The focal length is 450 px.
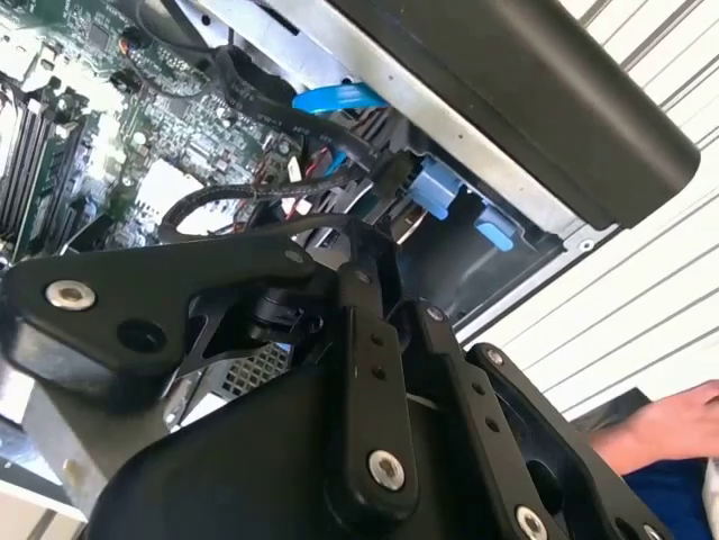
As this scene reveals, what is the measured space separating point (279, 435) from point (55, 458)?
3.3 centimetres

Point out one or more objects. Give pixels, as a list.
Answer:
- blue cable (326, 98)

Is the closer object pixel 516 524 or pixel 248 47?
pixel 516 524

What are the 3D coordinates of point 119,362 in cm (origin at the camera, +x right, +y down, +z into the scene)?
(-3.5, 1.4, 6.5)

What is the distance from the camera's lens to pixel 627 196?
0.144 meters

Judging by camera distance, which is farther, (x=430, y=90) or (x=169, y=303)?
(x=430, y=90)

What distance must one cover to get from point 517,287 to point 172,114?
255 millimetres

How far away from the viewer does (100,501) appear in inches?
2.18

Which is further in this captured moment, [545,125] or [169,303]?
[545,125]

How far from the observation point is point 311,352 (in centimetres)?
11.1

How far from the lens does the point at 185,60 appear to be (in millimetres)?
285

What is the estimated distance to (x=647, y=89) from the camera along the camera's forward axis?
10.62 inches

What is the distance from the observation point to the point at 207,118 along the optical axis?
0.302 metres

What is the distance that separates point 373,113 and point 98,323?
16.8 cm

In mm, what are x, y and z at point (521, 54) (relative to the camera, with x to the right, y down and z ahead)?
(47, -61, 126)

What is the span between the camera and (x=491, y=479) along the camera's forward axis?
0.072 metres

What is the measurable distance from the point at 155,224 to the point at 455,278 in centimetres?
25.1

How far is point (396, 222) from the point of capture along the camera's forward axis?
0.178 metres
